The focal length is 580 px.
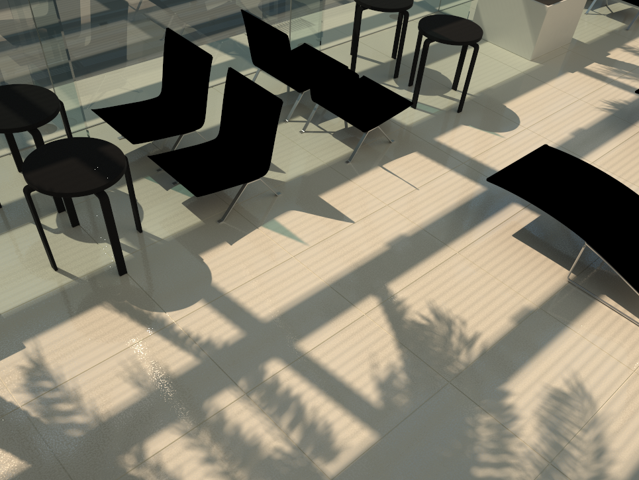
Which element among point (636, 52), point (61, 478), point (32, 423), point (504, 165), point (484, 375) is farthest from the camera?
point (636, 52)

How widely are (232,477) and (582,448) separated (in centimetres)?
224

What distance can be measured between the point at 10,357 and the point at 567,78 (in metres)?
7.03

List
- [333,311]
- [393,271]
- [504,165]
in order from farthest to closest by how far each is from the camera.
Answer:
[504,165] > [393,271] > [333,311]

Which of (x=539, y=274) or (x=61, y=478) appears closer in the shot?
(x=61, y=478)

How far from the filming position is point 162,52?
6181 mm

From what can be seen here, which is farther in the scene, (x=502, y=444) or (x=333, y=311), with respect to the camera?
(x=333, y=311)

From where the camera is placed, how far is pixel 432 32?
6374 millimetres

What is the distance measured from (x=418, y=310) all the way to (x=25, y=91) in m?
3.55

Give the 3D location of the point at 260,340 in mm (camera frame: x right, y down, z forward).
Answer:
(-420, 707, 4050)

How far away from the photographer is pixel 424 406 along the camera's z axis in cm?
372

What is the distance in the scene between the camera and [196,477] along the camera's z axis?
3.21 meters

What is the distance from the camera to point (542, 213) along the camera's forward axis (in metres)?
5.47

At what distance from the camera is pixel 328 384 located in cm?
380

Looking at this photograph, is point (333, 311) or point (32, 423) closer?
point (32, 423)

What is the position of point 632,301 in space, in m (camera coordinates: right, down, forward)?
(2.53, 0.49, 4.65)

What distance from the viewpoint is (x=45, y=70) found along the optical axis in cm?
544

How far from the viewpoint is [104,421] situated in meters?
3.46

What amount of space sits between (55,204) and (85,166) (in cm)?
98

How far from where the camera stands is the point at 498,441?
11.6 ft

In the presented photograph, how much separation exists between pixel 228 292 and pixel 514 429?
2273 millimetres

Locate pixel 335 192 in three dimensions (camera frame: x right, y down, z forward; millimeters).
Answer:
(146, -424, 5474)

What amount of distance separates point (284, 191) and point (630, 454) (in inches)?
138
